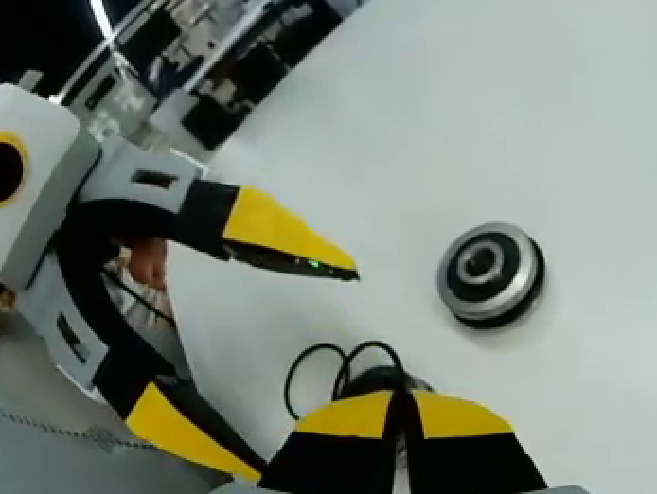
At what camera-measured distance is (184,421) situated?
0.383 ft

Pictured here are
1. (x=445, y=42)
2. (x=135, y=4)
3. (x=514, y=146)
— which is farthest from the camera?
(x=135, y=4)

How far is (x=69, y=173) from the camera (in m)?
0.139

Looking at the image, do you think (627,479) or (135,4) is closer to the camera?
(627,479)

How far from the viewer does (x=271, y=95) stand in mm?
585

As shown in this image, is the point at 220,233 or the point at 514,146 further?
the point at 514,146

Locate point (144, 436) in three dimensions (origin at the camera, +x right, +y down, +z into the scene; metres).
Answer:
(-0.065, 0.066, 0.117)

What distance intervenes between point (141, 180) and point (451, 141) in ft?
0.579

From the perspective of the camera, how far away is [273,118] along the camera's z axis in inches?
19.79

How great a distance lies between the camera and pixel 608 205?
13.6 cm

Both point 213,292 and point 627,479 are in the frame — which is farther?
point 213,292

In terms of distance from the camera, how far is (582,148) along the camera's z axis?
0.159 meters

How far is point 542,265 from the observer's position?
0.135 metres

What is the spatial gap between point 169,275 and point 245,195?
0.327 meters

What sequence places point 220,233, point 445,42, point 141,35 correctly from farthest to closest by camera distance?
point 141,35, point 445,42, point 220,233

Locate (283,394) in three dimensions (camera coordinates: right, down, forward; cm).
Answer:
(-2.7, 8.0, 20.7)

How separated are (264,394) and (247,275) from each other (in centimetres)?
11.0

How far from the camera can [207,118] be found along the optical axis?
11.747ft

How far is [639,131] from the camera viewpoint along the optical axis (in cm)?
13.9

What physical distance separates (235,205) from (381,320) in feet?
0.303

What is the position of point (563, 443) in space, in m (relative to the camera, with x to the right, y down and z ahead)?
(0.073, 0.069, 0.104)

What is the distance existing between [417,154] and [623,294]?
16.1cm

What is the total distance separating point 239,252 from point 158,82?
393.7cm
